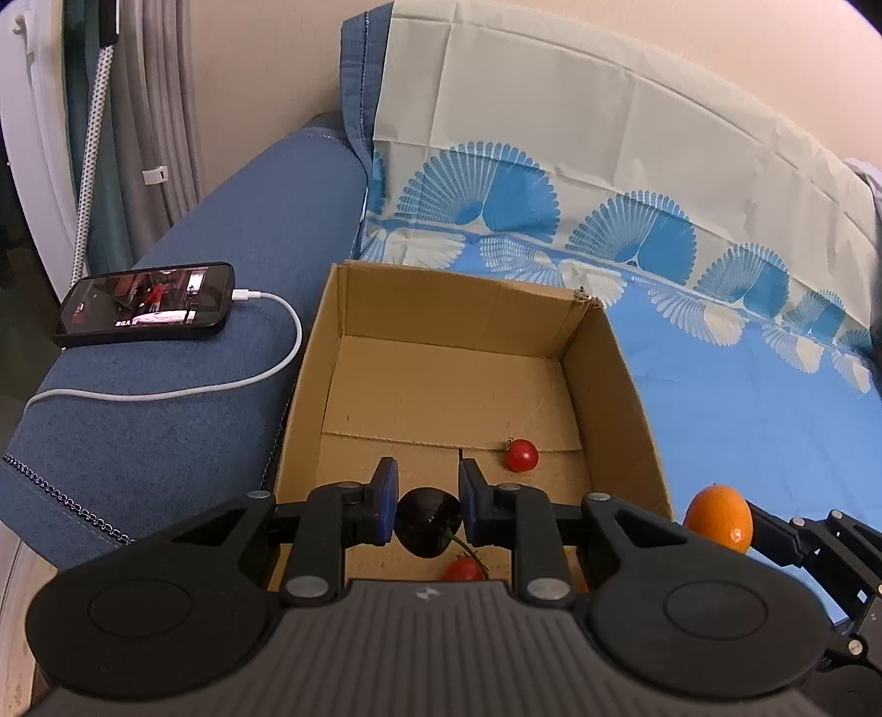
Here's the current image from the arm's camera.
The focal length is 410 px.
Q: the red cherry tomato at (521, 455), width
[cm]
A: roughly 3.4 cm
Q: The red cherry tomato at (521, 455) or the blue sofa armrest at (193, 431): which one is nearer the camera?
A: Looks like the blue sofa armrest.
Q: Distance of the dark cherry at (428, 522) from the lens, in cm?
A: 13.0 cm from the camera.
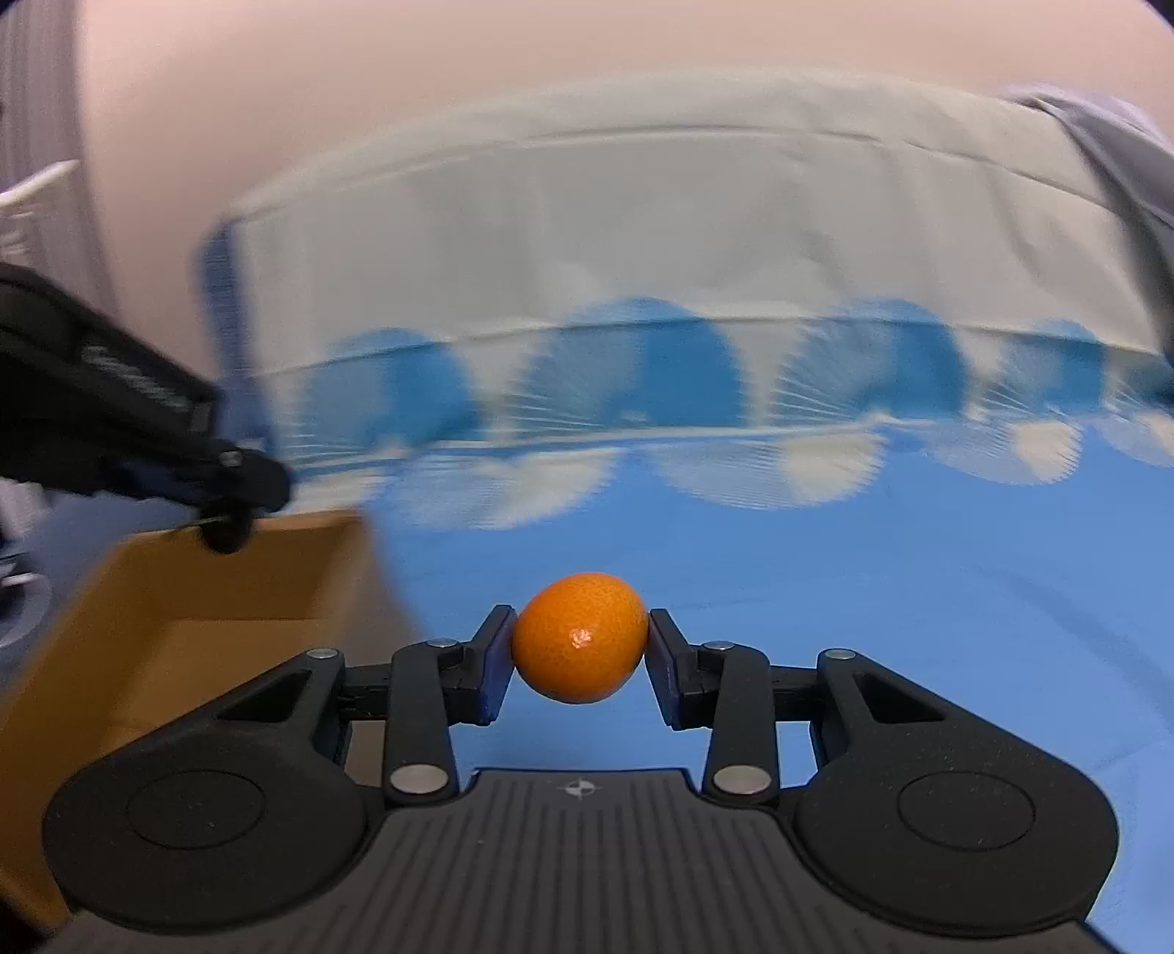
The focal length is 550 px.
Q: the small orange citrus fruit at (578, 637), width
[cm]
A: roughly 3.1 cm
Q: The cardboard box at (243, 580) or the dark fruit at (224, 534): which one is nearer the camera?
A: Looks like the dark fruit.
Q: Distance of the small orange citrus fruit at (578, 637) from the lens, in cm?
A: 12.5 cm from the camera.
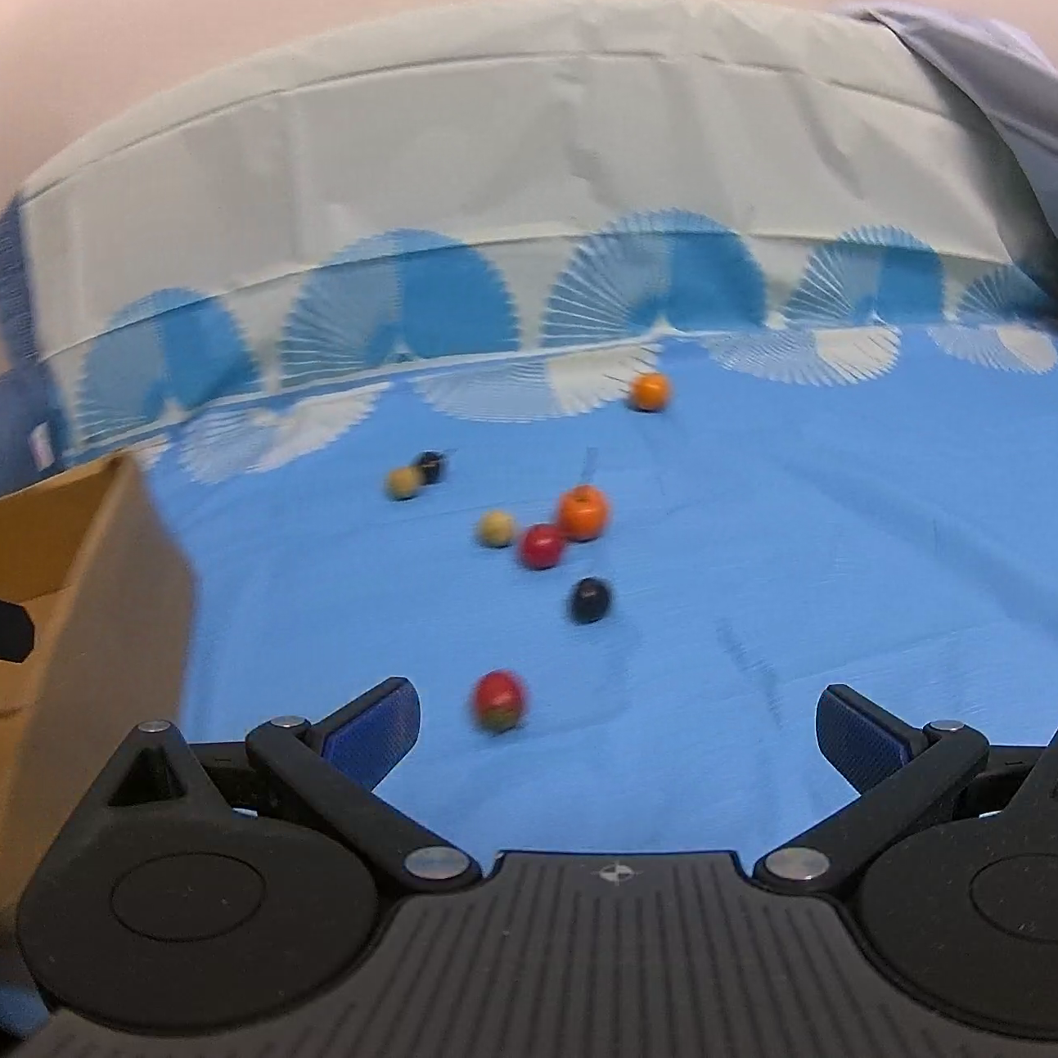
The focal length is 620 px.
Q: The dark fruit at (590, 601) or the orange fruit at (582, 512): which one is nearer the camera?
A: Looks like the dark fruit.
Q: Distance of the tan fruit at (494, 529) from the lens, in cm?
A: 42.9 cm from the camera.
